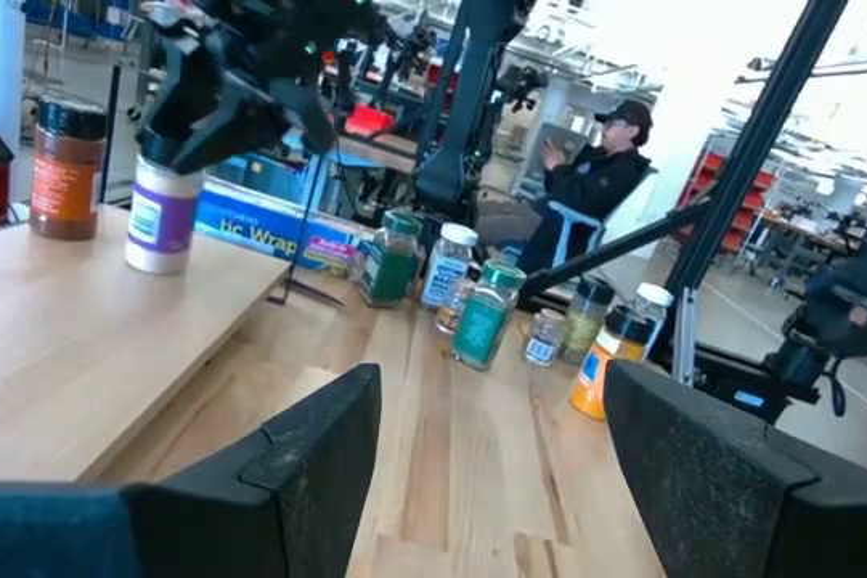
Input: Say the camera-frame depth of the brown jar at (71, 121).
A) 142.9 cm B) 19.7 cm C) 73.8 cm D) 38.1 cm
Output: D
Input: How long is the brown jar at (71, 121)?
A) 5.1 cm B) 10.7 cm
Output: B
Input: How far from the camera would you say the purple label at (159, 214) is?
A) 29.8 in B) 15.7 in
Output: B
